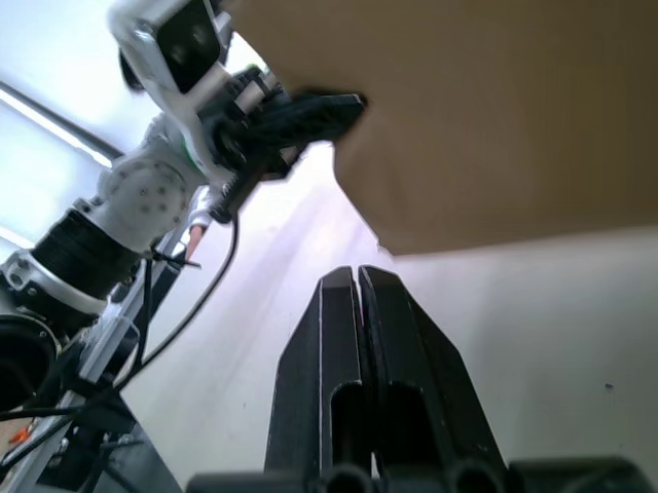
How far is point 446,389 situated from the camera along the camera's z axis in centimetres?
6.2

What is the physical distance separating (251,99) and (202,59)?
0.031 meters

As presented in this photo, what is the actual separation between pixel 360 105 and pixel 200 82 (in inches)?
3.65

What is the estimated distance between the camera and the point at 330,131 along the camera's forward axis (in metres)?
0.189

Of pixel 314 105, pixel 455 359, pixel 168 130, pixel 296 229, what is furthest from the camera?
pixel 296 229

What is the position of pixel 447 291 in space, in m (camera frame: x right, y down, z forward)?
(0.065, 0.024, 0.213)

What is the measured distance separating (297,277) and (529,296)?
21.1cm

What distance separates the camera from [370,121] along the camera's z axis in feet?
0.576

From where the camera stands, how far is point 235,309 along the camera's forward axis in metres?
0.413

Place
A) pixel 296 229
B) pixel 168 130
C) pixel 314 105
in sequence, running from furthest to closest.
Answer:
pixel 296 229 → pixel 168 130 → pixel 314 105

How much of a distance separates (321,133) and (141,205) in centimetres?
13.7

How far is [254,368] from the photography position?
0.325 meters

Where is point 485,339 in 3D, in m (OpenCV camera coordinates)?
(0.075, 0.043, 0.186)

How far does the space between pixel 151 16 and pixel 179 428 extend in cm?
32.4

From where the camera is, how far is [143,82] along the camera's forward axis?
0.197 meters

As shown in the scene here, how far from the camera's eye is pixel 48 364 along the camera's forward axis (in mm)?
240

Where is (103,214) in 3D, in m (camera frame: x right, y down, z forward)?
(-0.137, -0.020, 0.252)

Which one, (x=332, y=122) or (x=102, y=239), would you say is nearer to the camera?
(x=332, y=122)

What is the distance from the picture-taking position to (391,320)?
0.236 feet

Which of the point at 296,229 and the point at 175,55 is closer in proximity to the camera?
the point at 175,55

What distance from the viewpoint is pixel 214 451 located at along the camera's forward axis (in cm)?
30.0

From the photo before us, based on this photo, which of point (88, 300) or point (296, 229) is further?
point (296, 229)

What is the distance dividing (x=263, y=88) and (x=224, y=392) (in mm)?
245
